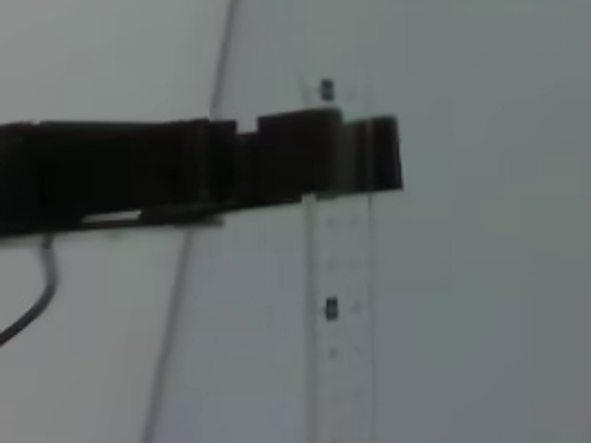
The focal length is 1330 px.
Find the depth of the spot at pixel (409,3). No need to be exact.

851 millimeters.

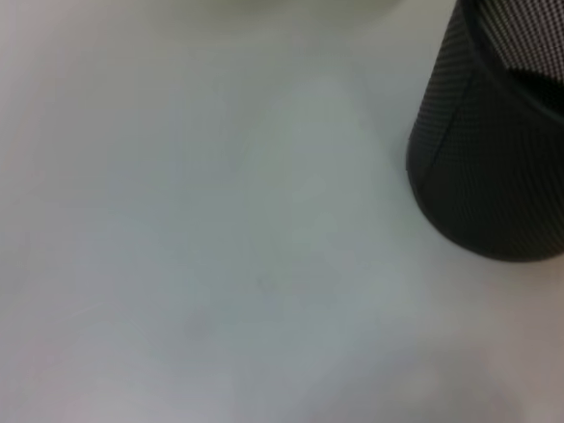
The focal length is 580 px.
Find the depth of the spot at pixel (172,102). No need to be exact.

254 millimeters.

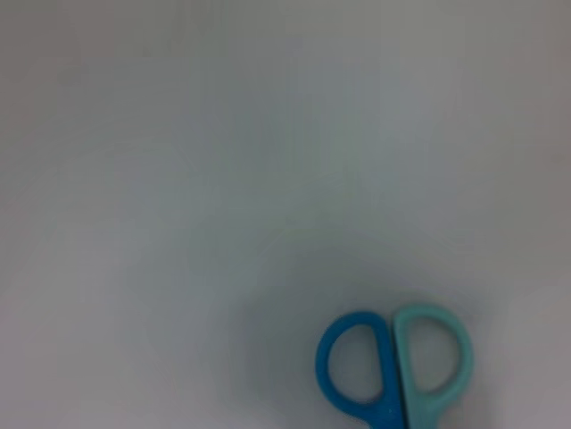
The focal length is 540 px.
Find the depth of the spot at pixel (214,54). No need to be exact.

196 millimeters.

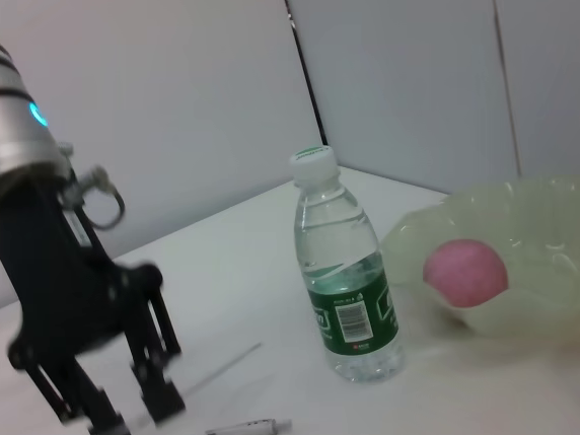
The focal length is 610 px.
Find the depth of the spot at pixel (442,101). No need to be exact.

686 millimeters.

